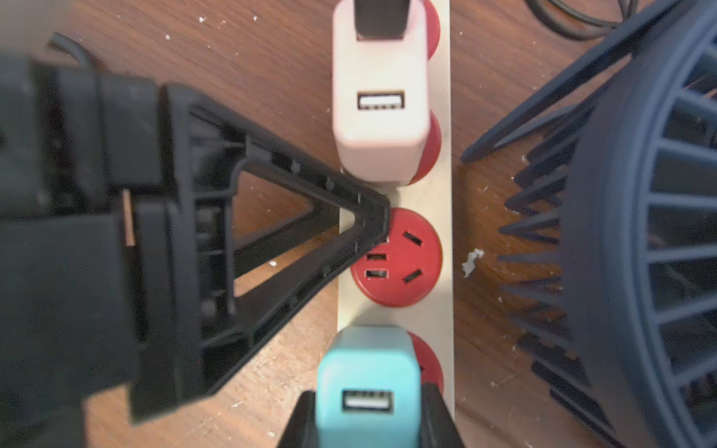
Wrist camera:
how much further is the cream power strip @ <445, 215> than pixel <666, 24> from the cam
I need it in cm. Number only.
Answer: 5.7
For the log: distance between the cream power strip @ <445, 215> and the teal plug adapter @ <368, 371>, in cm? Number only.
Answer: 6.6
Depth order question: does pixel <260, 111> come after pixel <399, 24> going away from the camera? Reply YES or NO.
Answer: YES
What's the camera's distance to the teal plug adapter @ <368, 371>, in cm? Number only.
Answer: 7.6
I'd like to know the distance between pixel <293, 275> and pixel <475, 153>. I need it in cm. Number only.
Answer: 8.9
